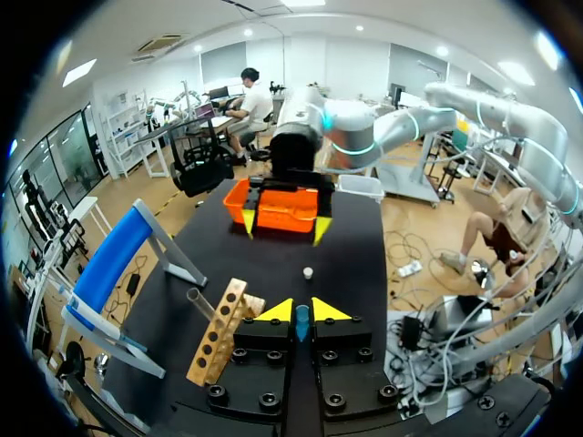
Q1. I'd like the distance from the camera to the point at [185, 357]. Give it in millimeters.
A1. 316

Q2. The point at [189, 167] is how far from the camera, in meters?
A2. 1.640

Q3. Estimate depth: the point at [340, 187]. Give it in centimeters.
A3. 181.4

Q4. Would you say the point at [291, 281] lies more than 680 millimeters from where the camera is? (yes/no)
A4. No

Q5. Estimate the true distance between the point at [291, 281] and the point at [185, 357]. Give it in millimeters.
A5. 339

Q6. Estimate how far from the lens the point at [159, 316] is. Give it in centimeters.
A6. 37.7

